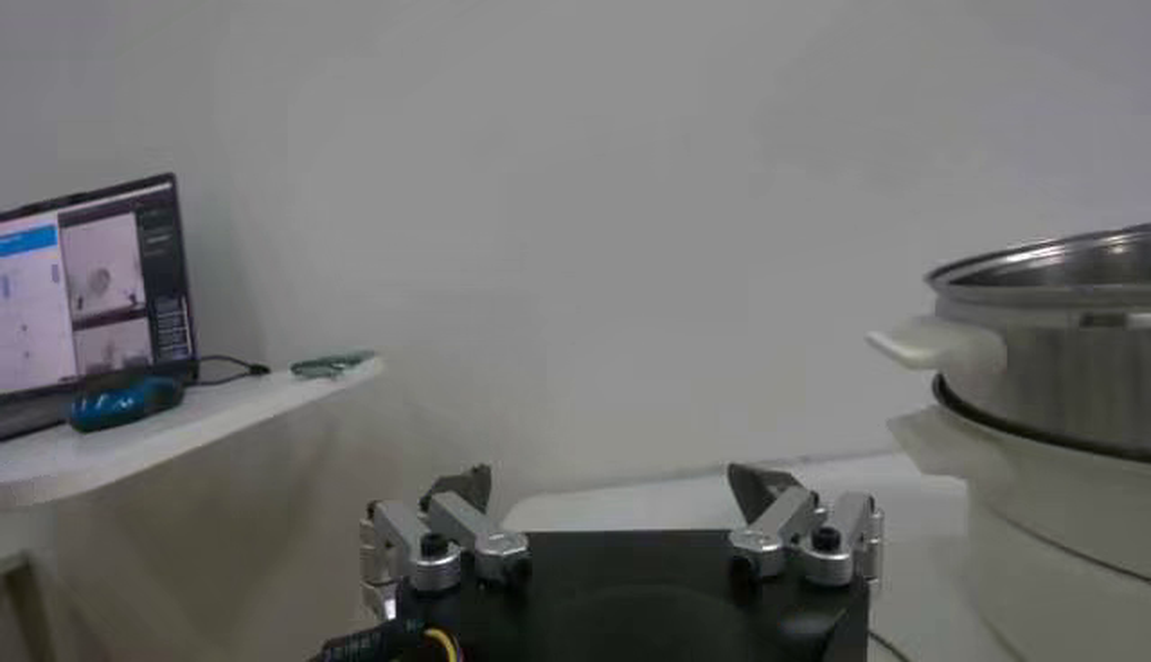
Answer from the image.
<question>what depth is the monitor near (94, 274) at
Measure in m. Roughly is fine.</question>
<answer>0.72 metres, roughly.</answer>
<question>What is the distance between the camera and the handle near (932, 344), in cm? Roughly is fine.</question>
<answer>Around 31 centimetres.</answer>
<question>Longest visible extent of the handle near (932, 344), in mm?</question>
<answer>Around 77 millimetres long.</answer>
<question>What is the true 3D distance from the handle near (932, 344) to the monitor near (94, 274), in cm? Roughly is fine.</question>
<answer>It comes to 89 centimetres.</answer>
